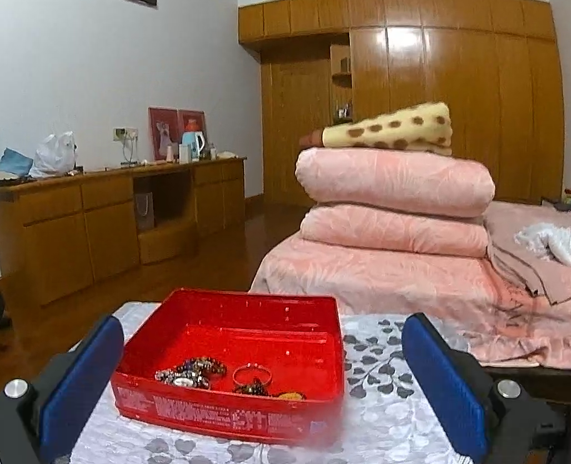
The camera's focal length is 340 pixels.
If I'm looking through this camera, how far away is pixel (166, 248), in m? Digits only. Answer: 2.14
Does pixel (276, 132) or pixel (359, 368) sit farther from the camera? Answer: pixel (276, 132)
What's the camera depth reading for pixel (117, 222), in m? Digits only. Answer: 1.79
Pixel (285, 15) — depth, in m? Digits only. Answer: 3.25
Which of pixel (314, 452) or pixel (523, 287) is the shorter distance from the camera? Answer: pixel (314, 452)
